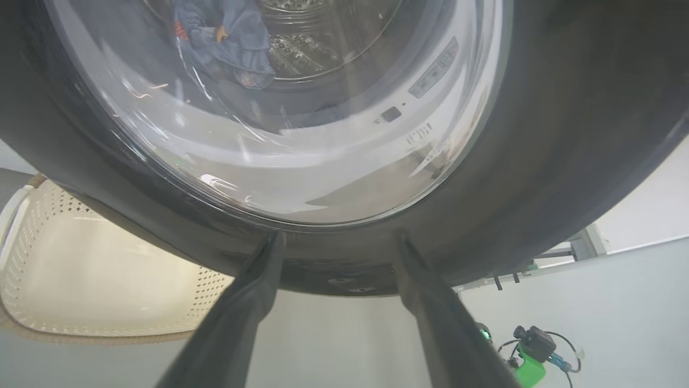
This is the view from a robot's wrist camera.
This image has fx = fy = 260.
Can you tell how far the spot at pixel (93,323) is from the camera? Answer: Approximately 15.1 in.
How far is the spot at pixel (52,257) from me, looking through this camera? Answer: Approximately 14.9 in.
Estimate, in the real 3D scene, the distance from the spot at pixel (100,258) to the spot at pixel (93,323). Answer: Approximately 3.9 in.
